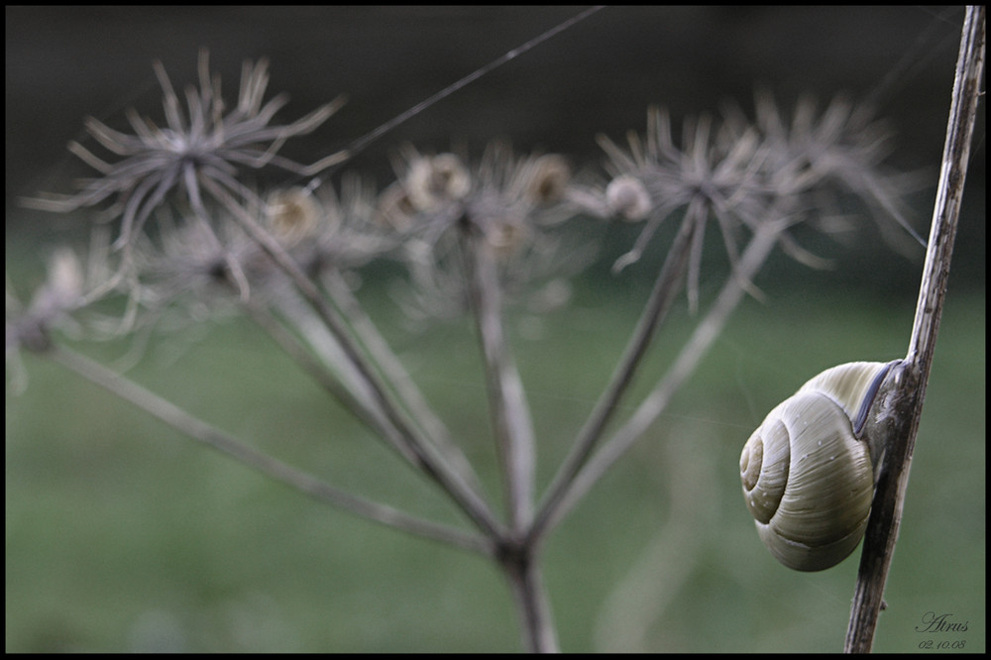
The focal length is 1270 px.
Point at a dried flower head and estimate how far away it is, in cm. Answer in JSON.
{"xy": [188, 149], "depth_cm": 13.6}
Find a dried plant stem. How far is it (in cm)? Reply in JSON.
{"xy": [919, 338], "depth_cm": 10.7}
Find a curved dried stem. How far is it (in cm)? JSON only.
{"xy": [260, 458], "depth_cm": 17.2}
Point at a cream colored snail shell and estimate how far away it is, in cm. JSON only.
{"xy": [814, 469], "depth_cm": 11.2}
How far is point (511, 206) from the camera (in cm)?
16.8
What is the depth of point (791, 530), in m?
0.114
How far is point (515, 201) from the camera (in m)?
0.169
